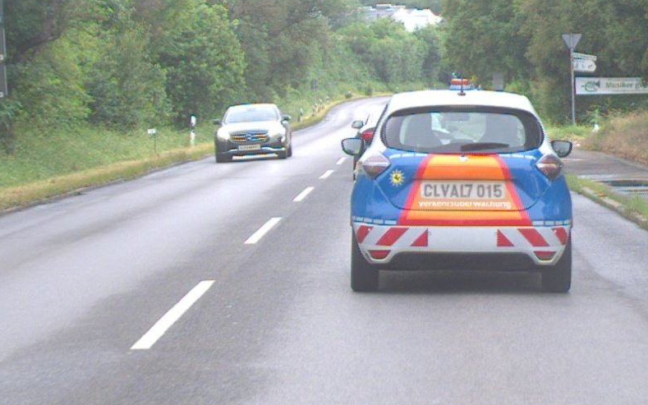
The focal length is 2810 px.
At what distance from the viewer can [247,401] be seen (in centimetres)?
1419

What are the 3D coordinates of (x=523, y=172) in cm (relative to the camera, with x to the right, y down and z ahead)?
(145, -22, 2043)

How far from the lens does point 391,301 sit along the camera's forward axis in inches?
806

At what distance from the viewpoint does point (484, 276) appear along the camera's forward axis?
822 inches

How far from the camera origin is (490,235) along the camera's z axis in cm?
2042

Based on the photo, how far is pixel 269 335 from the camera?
17.9m

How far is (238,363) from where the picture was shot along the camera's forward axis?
15.9 m

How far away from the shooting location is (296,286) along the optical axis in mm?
22198

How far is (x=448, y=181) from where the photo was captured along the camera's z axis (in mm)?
20436

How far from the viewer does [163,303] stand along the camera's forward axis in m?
20.6
